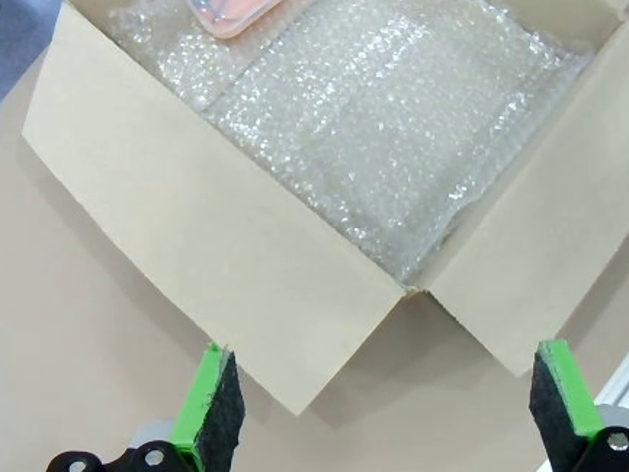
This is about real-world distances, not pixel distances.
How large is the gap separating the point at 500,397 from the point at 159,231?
11.07 inches

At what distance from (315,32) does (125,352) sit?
12.23 inches

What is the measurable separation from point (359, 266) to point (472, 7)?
0.265 m

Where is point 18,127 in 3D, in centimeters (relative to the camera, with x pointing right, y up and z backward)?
(-29.7, 10.4, -46.0)

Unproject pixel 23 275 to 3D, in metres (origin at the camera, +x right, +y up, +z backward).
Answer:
(-0.268, -0.038, -0.435)

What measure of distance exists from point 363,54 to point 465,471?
0.344 meters

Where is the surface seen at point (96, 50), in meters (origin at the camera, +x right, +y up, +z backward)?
(-0.163, 0.134, -0.350)

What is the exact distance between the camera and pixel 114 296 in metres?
0.421

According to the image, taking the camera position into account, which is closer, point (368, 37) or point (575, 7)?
point (575, 7)

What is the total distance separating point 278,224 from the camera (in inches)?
12.34

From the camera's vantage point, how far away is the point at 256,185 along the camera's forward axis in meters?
0.314

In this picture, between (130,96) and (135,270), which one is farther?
(135,270)

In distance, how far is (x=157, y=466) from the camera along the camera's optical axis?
0.306 feet

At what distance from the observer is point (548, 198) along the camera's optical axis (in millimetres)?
298

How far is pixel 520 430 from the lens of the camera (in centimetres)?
36.7

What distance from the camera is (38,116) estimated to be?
0.403 metres

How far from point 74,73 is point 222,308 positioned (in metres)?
0.213

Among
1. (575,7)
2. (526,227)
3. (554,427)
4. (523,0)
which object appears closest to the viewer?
(554,427)

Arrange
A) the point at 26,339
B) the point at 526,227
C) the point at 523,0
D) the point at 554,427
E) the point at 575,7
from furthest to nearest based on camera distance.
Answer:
the point at 26,339 → the point at 523,0 → the point at 575,7 → the point at 526,227 → the point at 554,427

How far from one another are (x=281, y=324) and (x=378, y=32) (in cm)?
25.4

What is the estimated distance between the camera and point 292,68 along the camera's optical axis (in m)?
0.420

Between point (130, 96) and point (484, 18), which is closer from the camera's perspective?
point (130, 96)

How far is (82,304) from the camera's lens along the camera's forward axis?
16.70 inches
